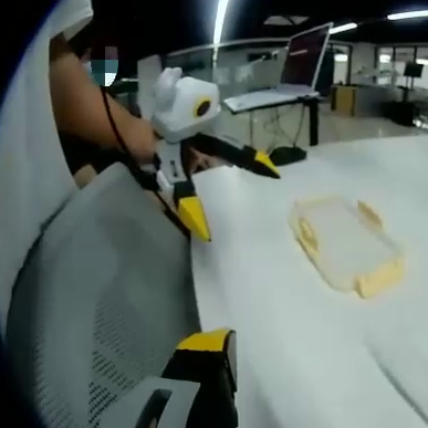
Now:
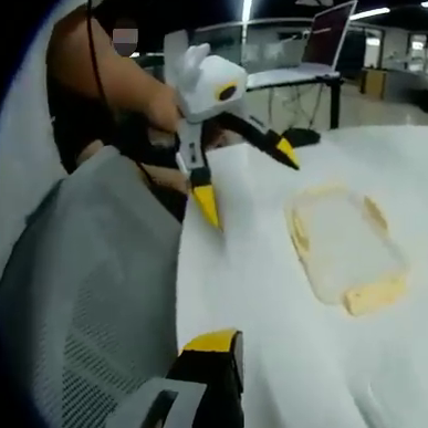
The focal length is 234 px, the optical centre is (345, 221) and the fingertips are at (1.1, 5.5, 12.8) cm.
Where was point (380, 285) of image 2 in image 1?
[383, 272]
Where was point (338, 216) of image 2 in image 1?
[336, 219]
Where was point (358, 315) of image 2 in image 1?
[369, 298]
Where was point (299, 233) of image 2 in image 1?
[306, 235]
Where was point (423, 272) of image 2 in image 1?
[417, 259]
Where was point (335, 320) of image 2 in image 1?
[349, 303]
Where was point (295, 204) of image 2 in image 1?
[301, 212]
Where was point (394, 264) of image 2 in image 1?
[390, 254]
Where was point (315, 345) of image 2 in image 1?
[335, 326]
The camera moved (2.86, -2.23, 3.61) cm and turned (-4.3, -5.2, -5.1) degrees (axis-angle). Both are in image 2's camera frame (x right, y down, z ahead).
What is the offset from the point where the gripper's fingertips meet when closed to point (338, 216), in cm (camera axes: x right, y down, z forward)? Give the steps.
In image 1: (336, 219)
Lens distortion: small
With the camera's turn undone = (336, 219) rotated by (4.3, 5.2, 5.1) degrees = (358, 202)
Disparity in x = 358 - 338 = 20 px
Pixels from centre = 358 - 345 = 13 px
Depth = (focal length * move right - pixels from centre * move ahead) / disparity = (234 * 2.86 - 13 * 3.61) / 20 = (669.24 - 46.93) / 20 = 622.31 / 20 = 31.1 cm
Right of the camera = (x - centre x) * depth / focal length = (338 - 345) * 31.1 / 234 = -0.9 cm
Down from the camera = (y - centre y) * depth / focal length = (216 - 221) * 31.1 / 234 = -0.7 cm
Offset = (right, down, depth) - fingertips = (-0.9, -0.7, 31.1) - (1.1, 5.5, 12.8) = (-2.0, -6.2, 18.3) cm
Between the fingers? no
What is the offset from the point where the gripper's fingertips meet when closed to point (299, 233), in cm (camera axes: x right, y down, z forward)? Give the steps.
In image 1: (306, 235)
Lens distortion: small
With the camera's turn undone = (306, 235) rotated by (4.3, 5.2, 5.1) degrees = (327, 215)
Disparity in x = 327 - 299 = 28 px
Pixels from centre = 327 - 345 = -18 px
Depth = (focal length * move right - pixels from centre * move ahead) / disparity = (234 * 2.86 - (-18) * 3.61) / 28 = (669.24 - (-64.98)) / 28 = 734.22 / 28 = 26.2 cm
Right of the camera: about -5.3 cm
Down from the camera: about 1.4 cm
Offset = (right, down, depth) - fingertips = (-5.3, 1.4, 26.2) - (1.1, 5.5, 12.8) = (-6.4, -4.1, 13.4) cm
Between the fingers? no
